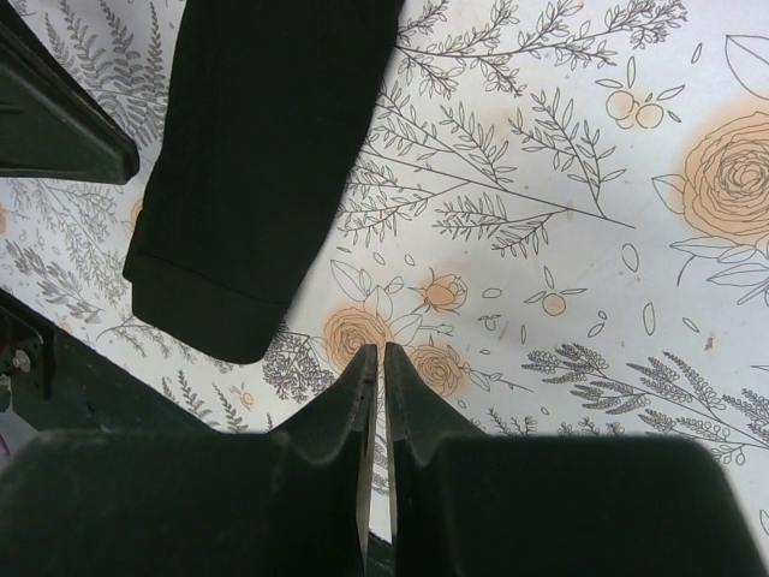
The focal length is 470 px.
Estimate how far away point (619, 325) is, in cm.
18.3
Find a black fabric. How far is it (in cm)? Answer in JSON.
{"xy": [276, 78], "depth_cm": 19.9}
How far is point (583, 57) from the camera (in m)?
0.17
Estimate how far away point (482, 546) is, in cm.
2.9
